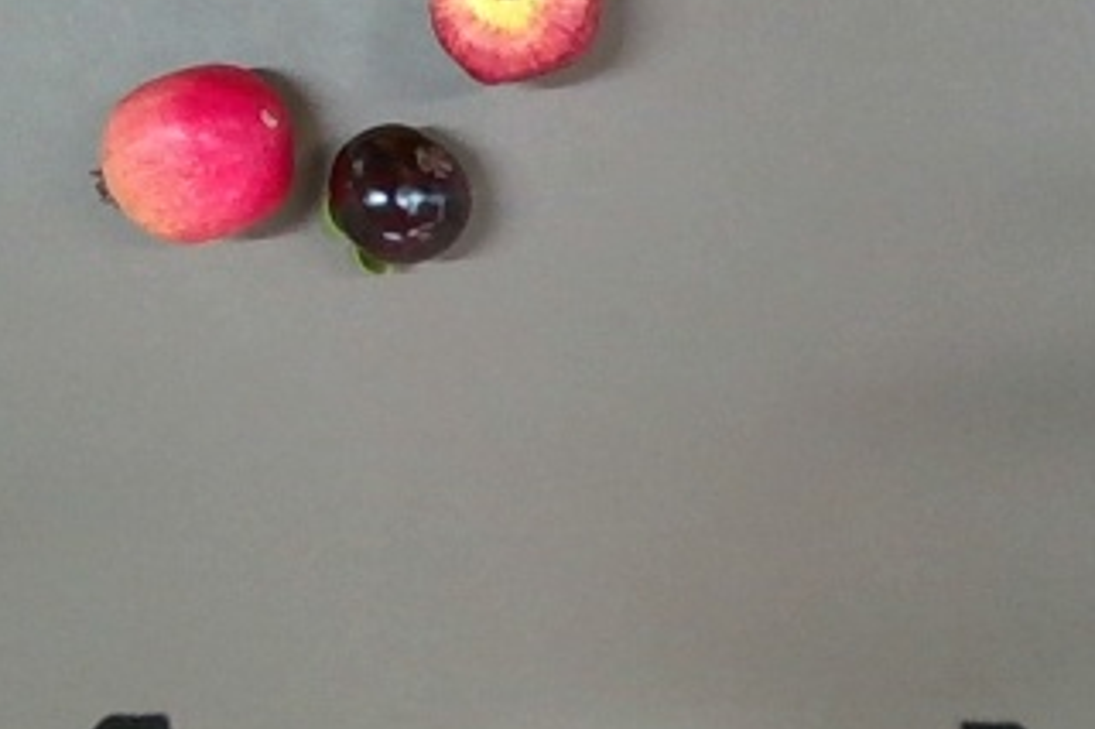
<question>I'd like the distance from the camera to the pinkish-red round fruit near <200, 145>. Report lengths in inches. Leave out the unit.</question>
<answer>21.3</answer>
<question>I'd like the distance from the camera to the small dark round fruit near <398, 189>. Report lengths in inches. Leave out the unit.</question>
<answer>21.8</answer>
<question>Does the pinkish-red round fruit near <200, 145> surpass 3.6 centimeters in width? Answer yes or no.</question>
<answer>yes</answer>
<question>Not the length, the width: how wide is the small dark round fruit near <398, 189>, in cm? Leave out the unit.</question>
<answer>6.0</answer>
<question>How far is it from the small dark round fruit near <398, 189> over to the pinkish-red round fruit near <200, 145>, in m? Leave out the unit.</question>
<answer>0.082</answer>
